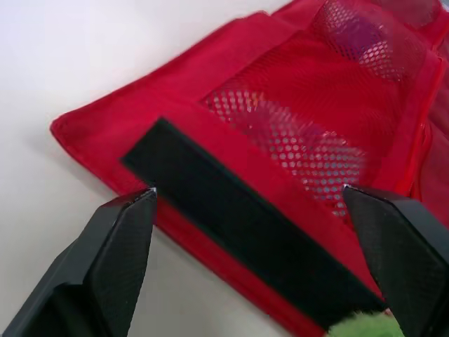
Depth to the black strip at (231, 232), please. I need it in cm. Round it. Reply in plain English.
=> The estimated depth of the black strip at (231, 232) from the camera is 10 cm.
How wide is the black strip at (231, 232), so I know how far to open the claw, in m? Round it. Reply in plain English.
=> The true width of the black strip at (231, 232) is 0.02 m.
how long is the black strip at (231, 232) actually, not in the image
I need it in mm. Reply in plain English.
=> Tip to tip, the black strip at (231, 232) measures about 98 mm.
